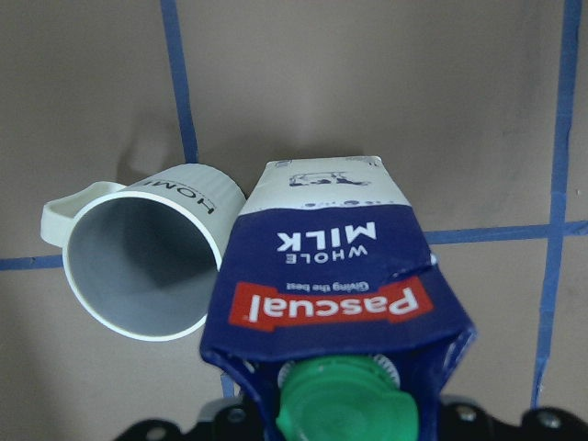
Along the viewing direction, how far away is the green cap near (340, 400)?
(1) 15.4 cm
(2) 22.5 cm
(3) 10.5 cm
(3)
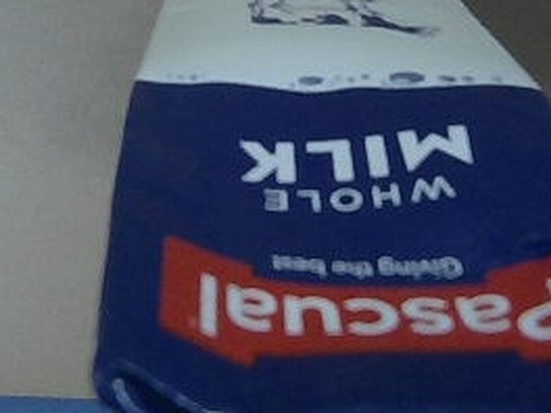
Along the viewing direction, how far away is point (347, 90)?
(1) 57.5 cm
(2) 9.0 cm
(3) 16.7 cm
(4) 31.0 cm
(3)
